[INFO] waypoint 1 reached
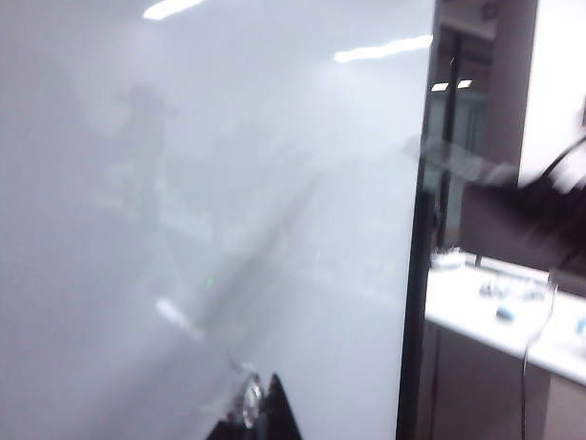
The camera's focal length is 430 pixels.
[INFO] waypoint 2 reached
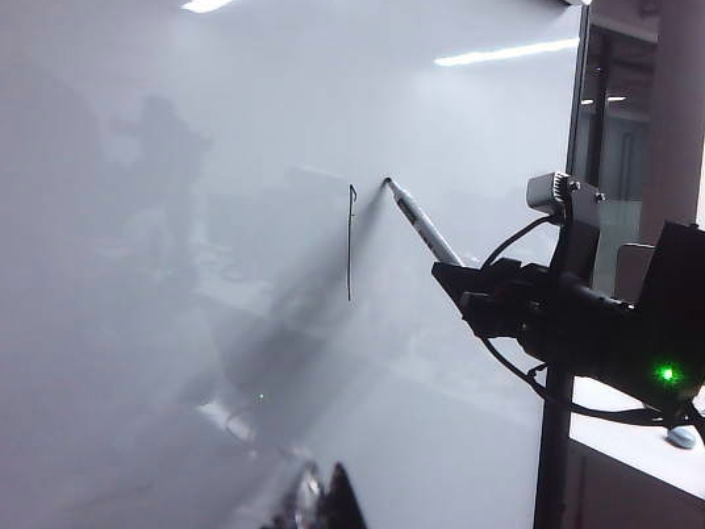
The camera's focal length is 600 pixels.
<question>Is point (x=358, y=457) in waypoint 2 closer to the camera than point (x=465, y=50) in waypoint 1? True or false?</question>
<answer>True.</answer>
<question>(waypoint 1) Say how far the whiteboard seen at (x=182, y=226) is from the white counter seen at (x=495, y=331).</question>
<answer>100.9cm.</answer>
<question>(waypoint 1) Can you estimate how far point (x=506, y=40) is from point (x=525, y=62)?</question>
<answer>23.8cm.</answer>
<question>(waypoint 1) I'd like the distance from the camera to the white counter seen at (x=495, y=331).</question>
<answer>116.4cm.</answer>
